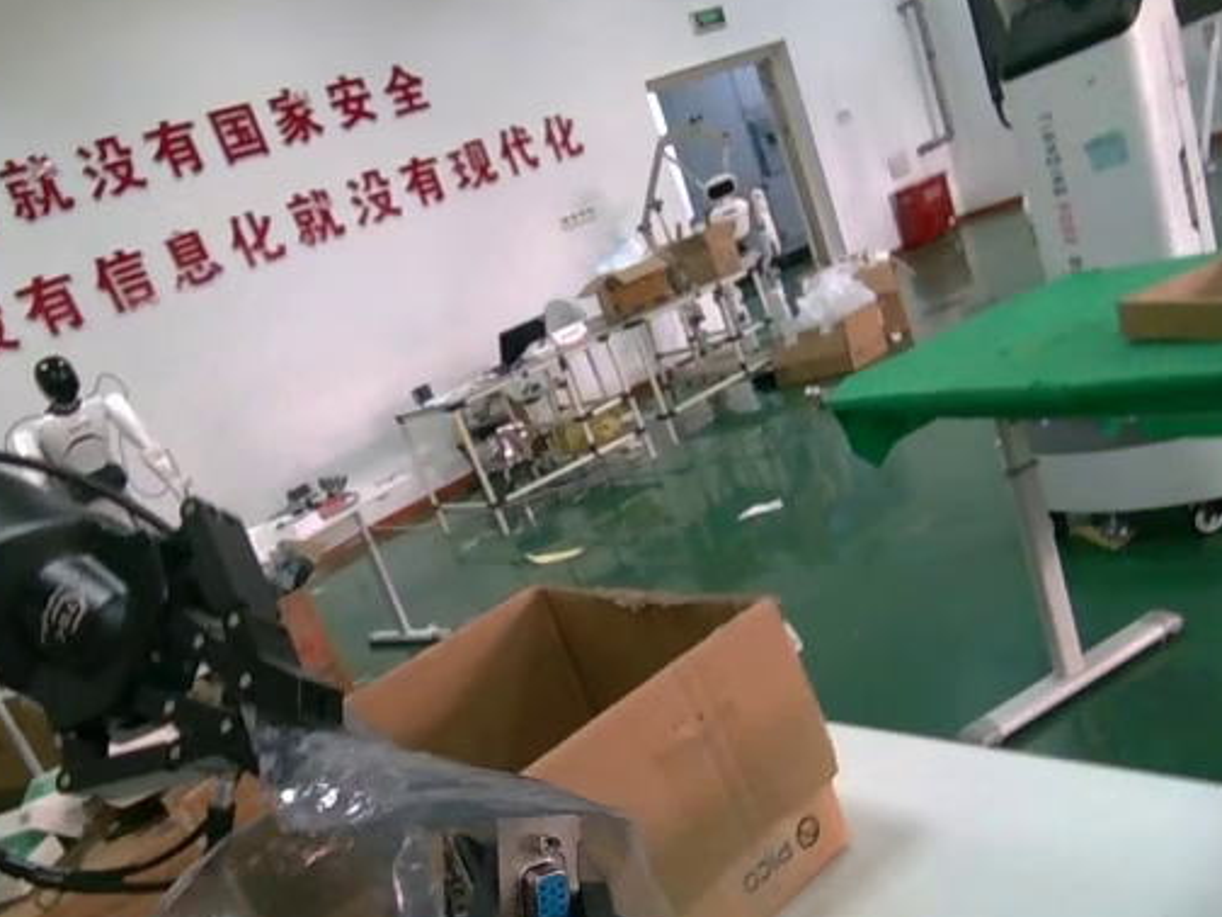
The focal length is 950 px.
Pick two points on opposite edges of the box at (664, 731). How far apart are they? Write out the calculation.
True size: about 28.7 cm
Endpoints: (493, 609), (834, 853)
Size in pixels = sqrt((834 - 493)^2 + (853 - 609)^2) = 419 px
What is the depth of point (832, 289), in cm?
461.2
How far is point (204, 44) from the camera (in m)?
4.738
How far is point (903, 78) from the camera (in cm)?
677.3
